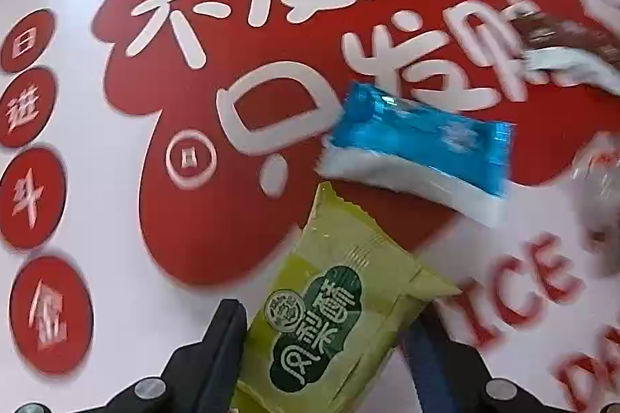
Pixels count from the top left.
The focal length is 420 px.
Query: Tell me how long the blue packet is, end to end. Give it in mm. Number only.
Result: 80
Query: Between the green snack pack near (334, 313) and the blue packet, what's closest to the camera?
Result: green snack pack
